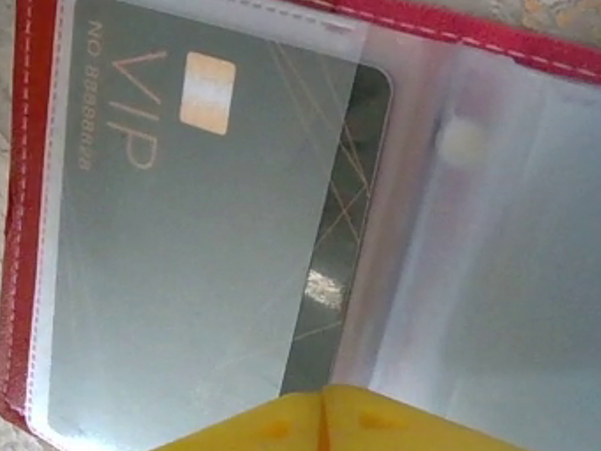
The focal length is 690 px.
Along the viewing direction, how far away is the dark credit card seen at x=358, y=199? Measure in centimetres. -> ~10.4 centimetres
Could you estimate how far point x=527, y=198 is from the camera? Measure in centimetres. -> ~9.3 centimetres
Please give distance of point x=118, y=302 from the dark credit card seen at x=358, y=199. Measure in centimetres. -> ~5.5 centimetres
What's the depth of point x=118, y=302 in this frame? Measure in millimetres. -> ~133 millimetres
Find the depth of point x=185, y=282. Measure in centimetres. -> ~12.4 centimetres
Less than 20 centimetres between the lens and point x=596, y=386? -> Yes
